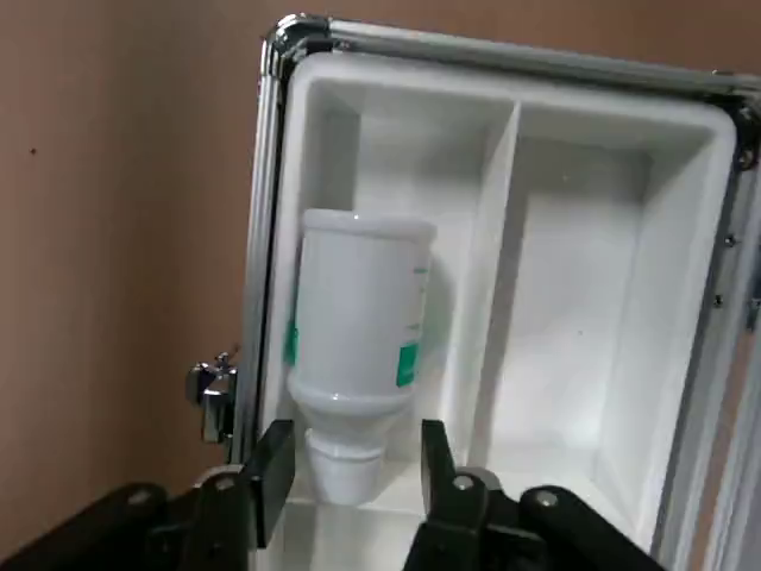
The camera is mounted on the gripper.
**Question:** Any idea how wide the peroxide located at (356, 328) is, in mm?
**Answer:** 43 millimeters.

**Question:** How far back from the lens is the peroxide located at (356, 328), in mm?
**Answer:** 143 millimeters.

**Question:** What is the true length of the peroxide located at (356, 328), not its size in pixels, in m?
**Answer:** 0.10 meters.

